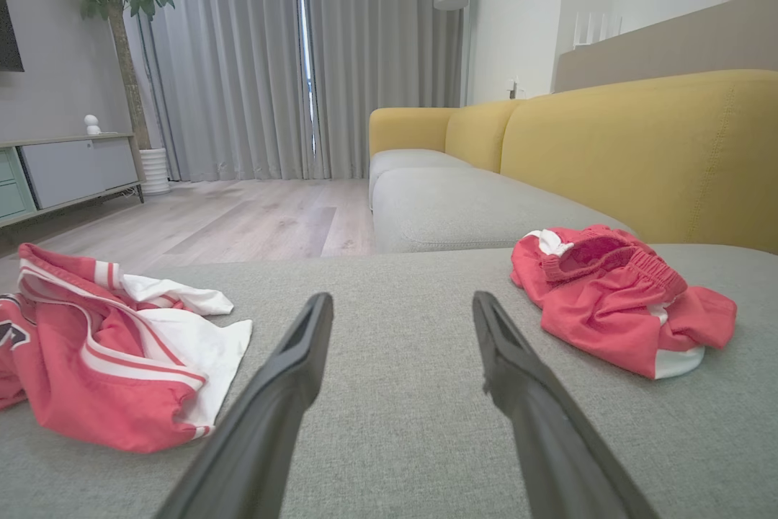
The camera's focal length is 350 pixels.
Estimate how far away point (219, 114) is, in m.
3.42
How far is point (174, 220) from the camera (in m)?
2.13
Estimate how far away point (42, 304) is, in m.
0.25
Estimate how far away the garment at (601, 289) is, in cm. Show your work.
Actual size ≈ 19.2 cm
Edges: (516, 244), (705, 345)
Size in the image = √((705 - 516)² + (345 - 244)²) = 214 px
Depth = focal length × actual size / size in the image = 350 × 19.2 / 214 = 31.4 cm
